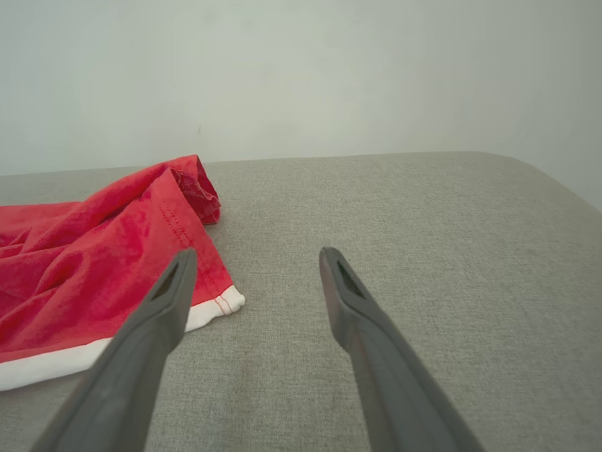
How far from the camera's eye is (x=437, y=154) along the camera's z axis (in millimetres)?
445

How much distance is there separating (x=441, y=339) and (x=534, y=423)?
0.056 metres

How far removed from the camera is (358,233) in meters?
0.275

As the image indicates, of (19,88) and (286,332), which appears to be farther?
(19,88)

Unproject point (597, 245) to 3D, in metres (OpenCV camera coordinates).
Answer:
(0.253, 0.017, 0.280)

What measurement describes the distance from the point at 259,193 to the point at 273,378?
20.4cm

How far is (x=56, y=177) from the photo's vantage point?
1.344 feet

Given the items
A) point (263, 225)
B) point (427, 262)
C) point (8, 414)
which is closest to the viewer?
point (8, 414)

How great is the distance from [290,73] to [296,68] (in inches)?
0.49

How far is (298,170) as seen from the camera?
394 millimetres

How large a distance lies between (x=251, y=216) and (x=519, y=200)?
0.275m

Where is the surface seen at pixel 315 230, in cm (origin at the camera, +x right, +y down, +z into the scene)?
(1.2, 0.4, 27.7)

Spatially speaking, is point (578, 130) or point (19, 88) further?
point (578, 130)

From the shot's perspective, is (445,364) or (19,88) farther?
(19,88)

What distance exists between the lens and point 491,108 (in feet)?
1.905

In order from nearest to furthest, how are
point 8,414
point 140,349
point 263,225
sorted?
point 140,349 < point 8,414 < point 263,225

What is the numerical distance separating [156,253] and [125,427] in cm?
15.5

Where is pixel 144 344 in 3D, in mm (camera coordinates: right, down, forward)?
(-36, 28, 68)

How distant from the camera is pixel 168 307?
78mm

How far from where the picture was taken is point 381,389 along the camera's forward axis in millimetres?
65

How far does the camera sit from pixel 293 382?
172 millimetres

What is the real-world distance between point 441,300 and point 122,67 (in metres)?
0.612

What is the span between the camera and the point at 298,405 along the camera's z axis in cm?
16.4
